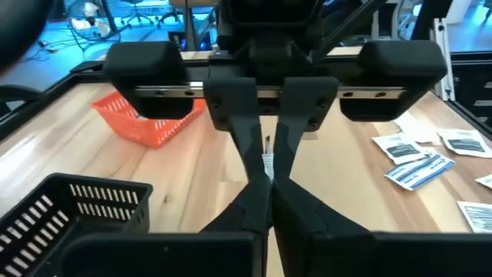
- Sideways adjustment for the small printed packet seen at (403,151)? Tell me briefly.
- About 0.200 meters to the right.
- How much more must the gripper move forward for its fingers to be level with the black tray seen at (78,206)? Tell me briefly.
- Still 0.124 meters.
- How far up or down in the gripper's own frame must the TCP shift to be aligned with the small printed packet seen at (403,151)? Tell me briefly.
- It's 0.072 meters down in the gripper's frame.
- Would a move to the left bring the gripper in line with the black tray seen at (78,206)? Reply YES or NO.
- YES
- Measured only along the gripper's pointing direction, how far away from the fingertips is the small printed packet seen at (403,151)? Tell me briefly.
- Around 0.213 meters forward.
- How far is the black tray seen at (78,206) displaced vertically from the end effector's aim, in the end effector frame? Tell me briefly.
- 0.099 meters down in the wrist view.
